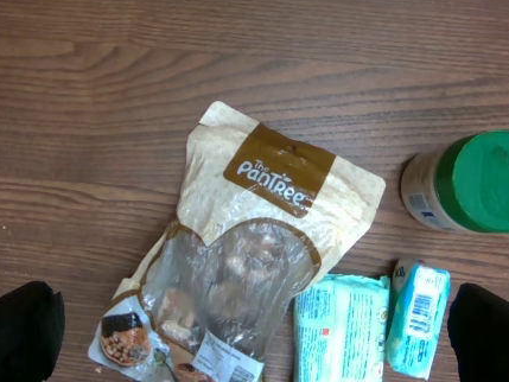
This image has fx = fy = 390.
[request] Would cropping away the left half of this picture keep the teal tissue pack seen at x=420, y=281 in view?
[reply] yes
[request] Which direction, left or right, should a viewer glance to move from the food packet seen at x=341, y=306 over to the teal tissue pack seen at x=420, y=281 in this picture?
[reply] right
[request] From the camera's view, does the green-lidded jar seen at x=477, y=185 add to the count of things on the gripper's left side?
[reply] no
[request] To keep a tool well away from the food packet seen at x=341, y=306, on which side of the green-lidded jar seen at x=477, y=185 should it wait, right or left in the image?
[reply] right
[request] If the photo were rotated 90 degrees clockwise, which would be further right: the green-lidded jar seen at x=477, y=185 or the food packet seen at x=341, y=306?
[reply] the green-lidded jar
